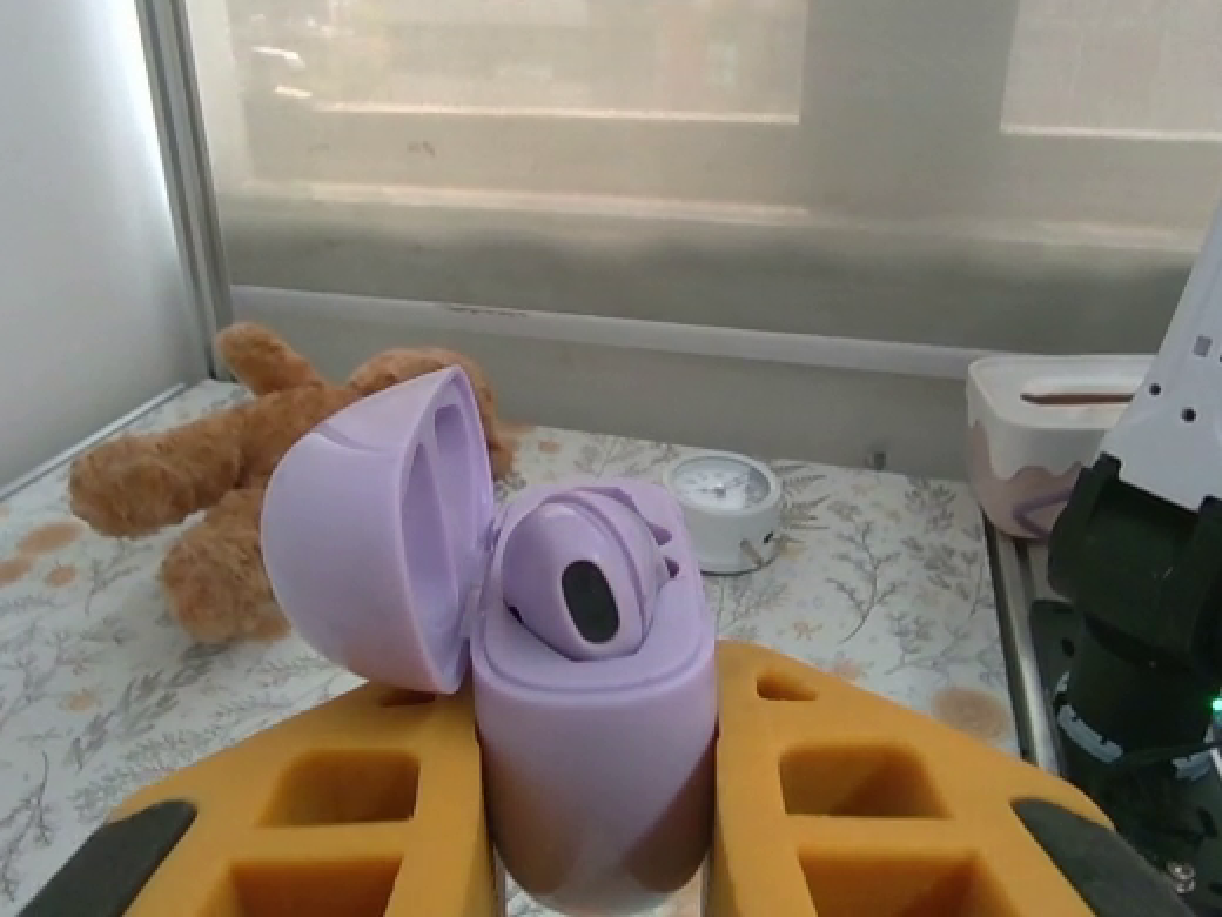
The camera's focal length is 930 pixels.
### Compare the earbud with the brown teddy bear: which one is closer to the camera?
earbud

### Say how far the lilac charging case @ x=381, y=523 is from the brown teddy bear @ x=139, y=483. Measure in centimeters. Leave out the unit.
53

